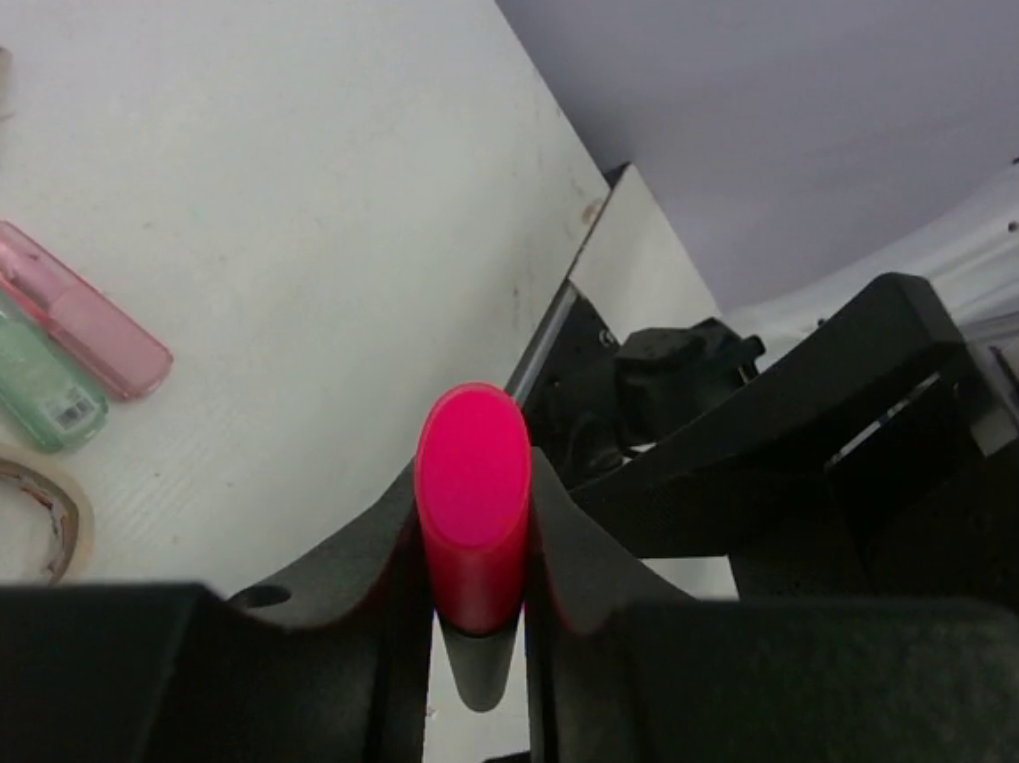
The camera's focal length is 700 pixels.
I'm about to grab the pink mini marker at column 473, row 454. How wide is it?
1.4 cm.
